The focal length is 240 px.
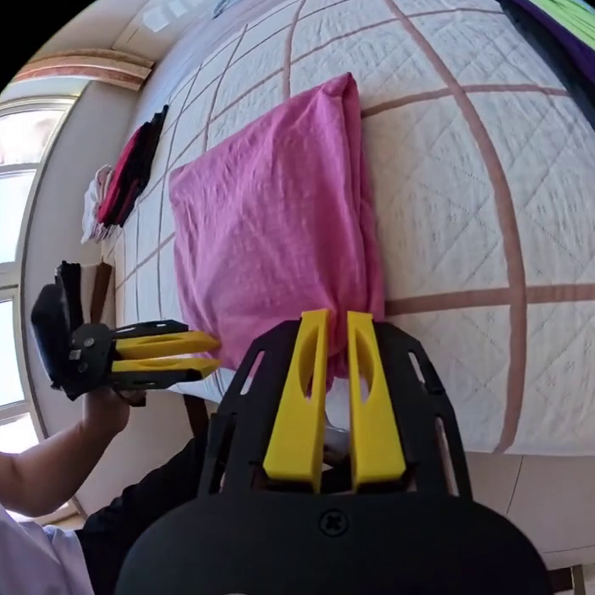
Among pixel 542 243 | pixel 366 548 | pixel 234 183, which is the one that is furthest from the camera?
pixel 234 183

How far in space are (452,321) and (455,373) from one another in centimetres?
4.0

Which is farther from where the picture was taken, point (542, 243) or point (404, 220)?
point (404, 220)

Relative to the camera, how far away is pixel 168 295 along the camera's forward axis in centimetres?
42.3

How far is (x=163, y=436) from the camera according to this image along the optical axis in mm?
1308

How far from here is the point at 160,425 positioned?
1.318 meters

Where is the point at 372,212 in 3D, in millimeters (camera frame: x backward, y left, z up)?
(-187, -59, 72)

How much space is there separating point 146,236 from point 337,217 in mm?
545

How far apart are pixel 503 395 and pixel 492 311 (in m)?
0.064

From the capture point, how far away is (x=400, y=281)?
17.2 centimetres

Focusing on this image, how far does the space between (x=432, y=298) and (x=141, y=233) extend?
689 millimetres

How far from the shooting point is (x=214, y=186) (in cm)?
25.4

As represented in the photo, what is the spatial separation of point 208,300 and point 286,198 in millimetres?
135

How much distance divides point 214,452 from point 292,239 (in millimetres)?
163

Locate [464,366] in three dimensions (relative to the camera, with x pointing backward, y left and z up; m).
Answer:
(-0.138, -0.121, -0.046)

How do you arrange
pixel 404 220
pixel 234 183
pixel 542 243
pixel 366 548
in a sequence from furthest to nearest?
pixel 234 183, pixel 404 220, pixel 542 243, pixel 366 548

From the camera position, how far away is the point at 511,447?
0.109m

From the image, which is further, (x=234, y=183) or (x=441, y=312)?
(x=234, y=183)

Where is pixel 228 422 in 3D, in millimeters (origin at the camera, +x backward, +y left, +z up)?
(-70, 24, -40)

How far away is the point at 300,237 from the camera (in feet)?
0.622

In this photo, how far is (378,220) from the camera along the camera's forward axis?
0.608 ft

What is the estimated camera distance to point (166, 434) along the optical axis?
1.324 metres

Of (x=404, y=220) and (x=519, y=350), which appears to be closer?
(x=519, y=350)
